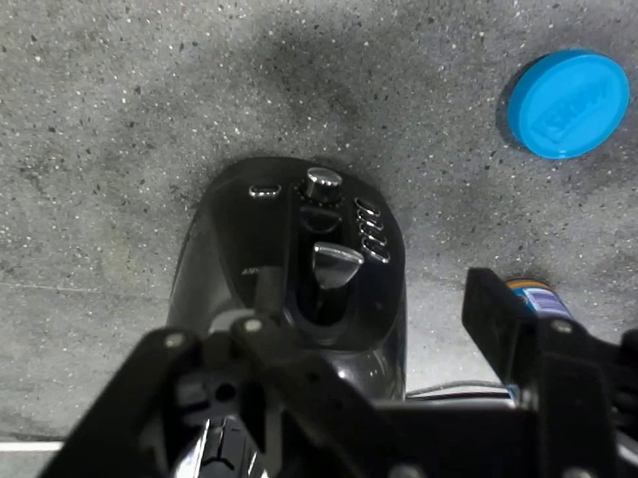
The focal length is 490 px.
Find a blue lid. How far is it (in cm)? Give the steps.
Pixel: (567, 102)
Edge pixels: (568, 50), (568, 158)
Span in pixels = 158 − 50 = 108 px
True span ≈ 7.4 cm
Distance from the camera = focal length × true span / span in pixels = 490 × 7.4 / 108 = 33.6 cm
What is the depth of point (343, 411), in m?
0.085
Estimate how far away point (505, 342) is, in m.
0.134
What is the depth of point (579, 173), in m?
0.376
